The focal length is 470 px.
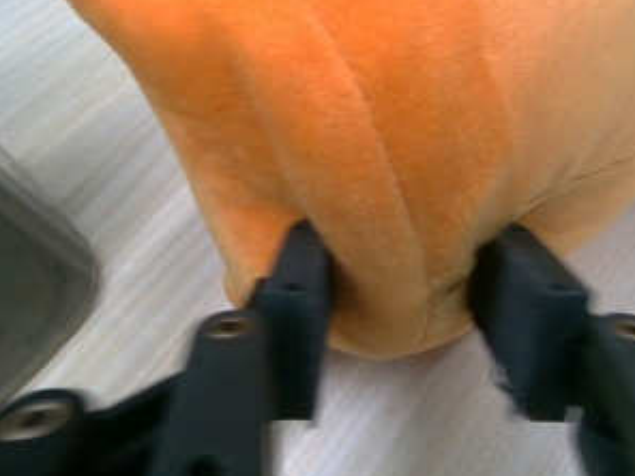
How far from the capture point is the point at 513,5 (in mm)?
79

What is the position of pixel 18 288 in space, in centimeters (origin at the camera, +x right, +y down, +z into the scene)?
(-9.3, 1.6, 15.7)

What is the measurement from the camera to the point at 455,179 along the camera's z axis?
0.243 feet

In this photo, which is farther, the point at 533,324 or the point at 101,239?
the point at 101,239

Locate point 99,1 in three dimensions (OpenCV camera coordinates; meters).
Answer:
(-0.034, -0.037, 0.076)

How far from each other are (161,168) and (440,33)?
0.162m

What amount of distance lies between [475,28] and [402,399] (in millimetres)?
102

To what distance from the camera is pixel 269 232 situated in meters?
0.100

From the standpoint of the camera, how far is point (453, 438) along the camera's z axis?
126 mm

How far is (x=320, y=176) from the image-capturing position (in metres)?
0.075

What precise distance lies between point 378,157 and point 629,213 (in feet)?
0.387

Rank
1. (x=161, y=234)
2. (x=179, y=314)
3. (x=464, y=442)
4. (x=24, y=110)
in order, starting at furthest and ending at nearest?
(x=24, y=110) > (x=161, y=234) > (x=179, y=314) > (x=464, y=442)

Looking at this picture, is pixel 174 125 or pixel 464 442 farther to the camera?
pixel 464 442

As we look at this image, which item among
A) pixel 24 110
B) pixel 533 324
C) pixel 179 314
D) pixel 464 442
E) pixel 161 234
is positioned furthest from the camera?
pixel 24 110

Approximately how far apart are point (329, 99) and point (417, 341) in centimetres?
5.7

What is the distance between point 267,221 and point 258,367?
1.66 inches

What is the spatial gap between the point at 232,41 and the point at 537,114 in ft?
0.191

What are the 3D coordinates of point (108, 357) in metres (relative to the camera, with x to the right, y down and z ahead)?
(-0.072, 0.042, 0.171)

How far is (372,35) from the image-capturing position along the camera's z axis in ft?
0.255

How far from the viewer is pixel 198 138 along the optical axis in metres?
0.088

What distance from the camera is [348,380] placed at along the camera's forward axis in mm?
143

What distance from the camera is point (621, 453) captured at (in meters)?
0.058

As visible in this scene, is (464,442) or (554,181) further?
(464,442)
